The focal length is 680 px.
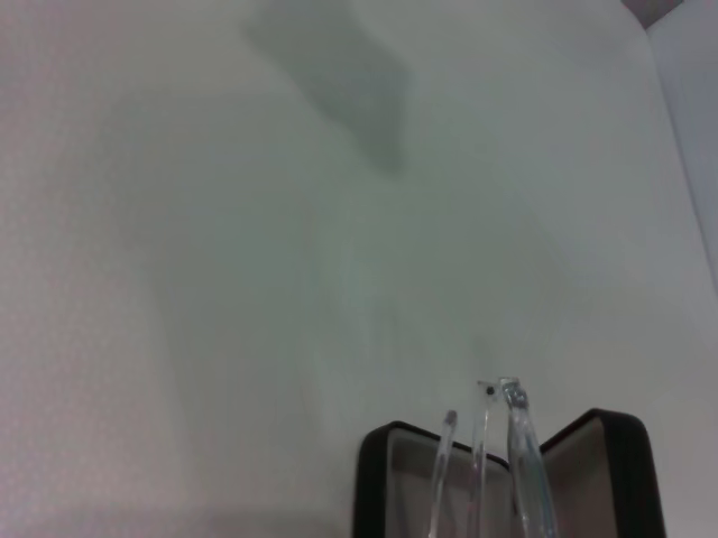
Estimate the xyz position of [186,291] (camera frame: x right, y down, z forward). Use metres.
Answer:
(-0.059, 0.007, 0.224)

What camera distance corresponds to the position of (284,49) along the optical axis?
0.976ft

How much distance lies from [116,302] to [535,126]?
0.998 feet

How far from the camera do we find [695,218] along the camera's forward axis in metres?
0.549

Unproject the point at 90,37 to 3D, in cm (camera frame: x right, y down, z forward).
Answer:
(-9.5, -8.0, 23.6)

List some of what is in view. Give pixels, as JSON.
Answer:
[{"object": "glasses", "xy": [522, 460]}, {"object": "case", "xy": [376, 476]}]

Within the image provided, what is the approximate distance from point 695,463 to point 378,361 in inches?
10.03

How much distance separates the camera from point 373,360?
26.5cm

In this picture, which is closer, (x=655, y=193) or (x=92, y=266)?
(x=92, y=266)

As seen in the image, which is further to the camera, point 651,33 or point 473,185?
point 651,33

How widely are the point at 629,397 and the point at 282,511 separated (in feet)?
0.794

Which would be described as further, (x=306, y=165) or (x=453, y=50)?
(x=453, y=50)

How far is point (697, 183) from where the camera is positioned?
55.3 cm

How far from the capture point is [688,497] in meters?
0.395

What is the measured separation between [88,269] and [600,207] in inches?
13.41

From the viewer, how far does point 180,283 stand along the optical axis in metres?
0.224

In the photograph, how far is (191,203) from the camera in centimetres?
23.8

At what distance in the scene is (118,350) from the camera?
20.2 cm
